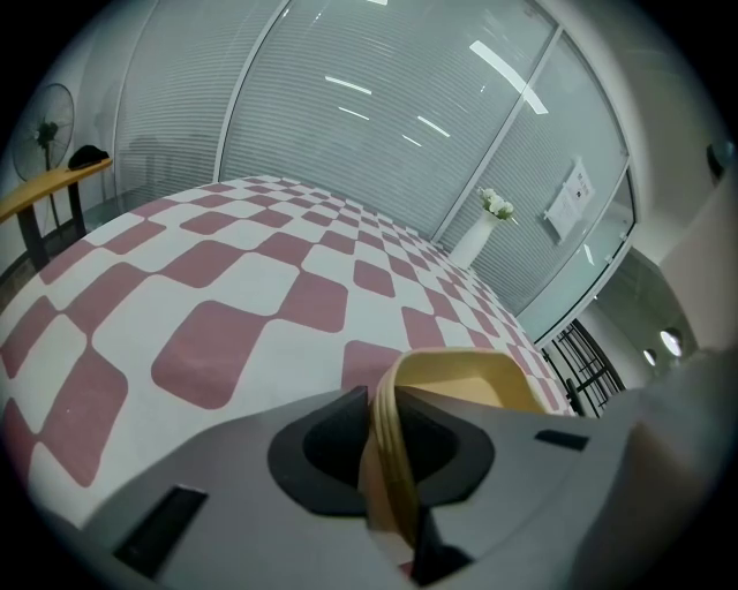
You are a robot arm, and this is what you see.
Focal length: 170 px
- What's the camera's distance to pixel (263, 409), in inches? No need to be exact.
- about 3 in
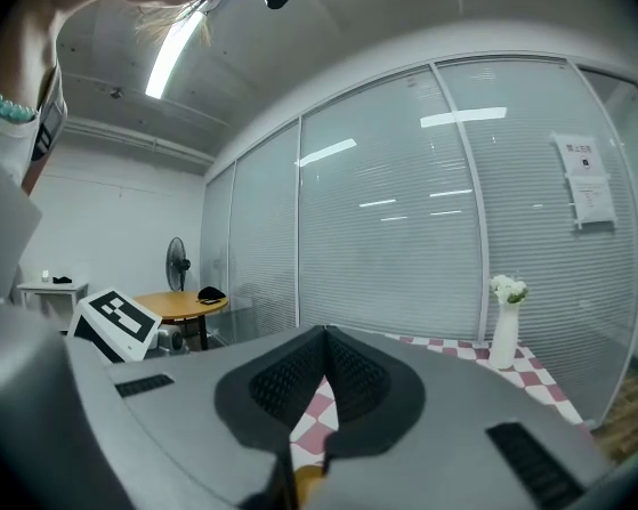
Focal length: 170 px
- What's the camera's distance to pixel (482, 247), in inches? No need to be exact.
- about 22 in
